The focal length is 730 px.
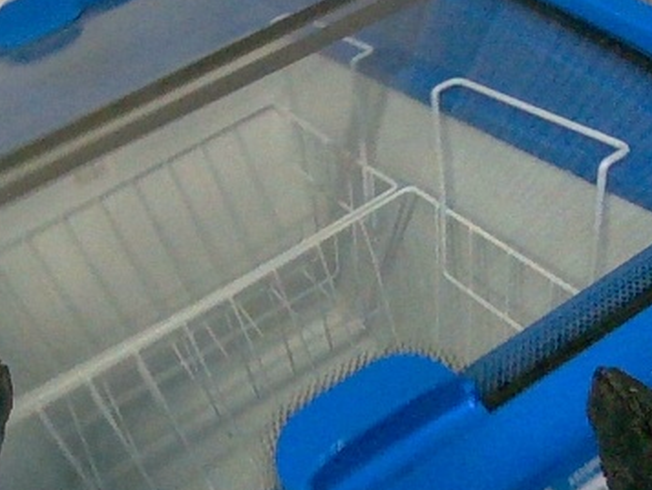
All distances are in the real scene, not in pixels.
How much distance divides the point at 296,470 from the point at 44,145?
0.290 meters

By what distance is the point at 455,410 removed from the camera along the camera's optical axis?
276 millimetres

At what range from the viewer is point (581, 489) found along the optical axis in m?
0.287

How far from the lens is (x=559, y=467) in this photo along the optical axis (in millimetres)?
267

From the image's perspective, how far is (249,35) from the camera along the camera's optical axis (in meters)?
0.494

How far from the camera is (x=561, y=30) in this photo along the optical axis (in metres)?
0.453

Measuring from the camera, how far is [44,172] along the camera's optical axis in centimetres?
43.1

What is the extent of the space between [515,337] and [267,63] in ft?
0.820

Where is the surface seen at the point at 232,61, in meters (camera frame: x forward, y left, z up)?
(0.473, 0.061, 0.120)

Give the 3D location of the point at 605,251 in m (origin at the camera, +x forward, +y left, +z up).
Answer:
(0.439, -0.158, -0.004)

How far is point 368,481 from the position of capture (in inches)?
10.12

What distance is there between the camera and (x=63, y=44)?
588mm

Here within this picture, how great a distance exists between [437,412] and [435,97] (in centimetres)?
32.7

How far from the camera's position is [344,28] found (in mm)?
501

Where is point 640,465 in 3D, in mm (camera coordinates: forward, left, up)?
(96, -39, -27)

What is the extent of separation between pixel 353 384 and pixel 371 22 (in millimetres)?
311
